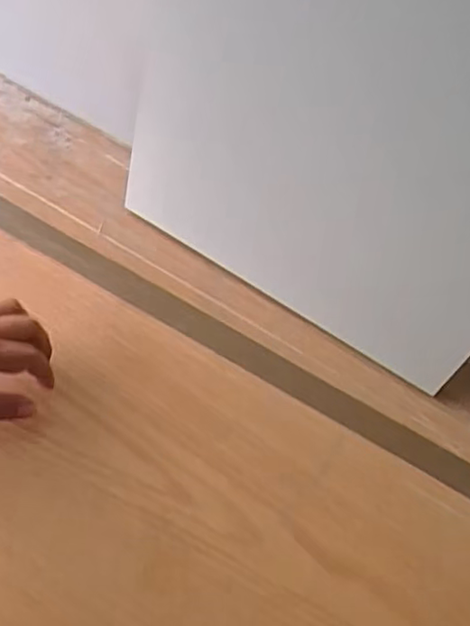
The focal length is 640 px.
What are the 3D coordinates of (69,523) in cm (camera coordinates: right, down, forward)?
(-13.8, 17.6, 51.8)

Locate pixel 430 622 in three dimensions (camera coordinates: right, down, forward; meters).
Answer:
(0.156, 0.248, 0.501)

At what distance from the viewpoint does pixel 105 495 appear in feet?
1.734

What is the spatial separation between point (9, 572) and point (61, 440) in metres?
0.114

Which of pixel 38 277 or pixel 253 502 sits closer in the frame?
pixel 253 502

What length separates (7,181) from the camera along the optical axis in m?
0.652

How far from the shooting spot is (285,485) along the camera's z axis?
1.784ft

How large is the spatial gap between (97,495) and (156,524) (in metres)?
0.055

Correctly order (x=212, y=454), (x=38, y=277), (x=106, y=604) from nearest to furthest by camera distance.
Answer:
1. (x=106, y=604)
2. (x=212, y=454)
3. (x=38, y=277)

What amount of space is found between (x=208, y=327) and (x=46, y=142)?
0.263m

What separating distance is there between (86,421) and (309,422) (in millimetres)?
197

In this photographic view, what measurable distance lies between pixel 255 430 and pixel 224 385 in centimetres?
5.1

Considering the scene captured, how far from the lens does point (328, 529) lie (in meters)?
0.532

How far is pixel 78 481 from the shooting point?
53.2 cm

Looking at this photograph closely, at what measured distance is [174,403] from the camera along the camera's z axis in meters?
0.567

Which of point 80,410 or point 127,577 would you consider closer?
point 127,577

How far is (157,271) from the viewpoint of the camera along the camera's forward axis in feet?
2.021

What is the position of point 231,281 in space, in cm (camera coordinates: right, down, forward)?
(-0.4, -2.9, 61.8)

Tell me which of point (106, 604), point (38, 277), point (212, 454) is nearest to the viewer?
point (106, 604)

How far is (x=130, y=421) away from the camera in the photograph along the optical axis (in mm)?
559

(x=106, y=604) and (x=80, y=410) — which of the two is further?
(x=80, y=410)

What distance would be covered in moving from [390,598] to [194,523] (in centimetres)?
16.9

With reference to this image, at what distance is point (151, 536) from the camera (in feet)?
1.697
